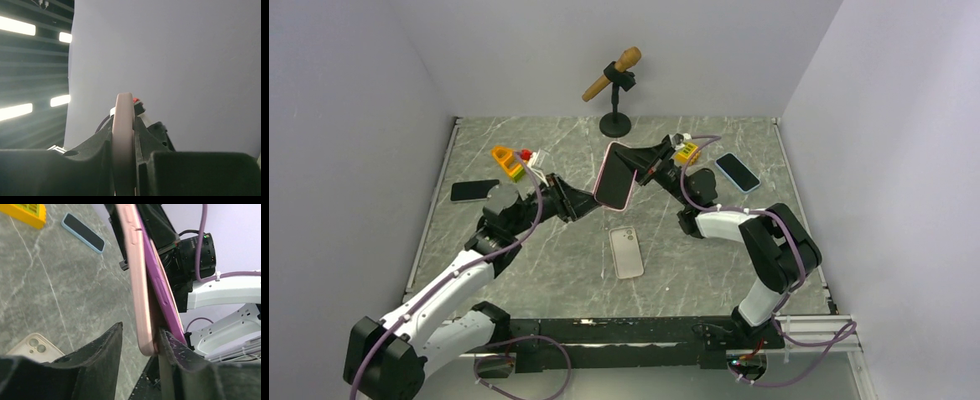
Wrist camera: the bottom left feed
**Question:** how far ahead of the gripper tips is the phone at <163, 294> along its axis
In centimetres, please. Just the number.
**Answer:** 0.9

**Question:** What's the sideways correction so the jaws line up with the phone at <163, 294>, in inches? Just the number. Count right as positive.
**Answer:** +0.7

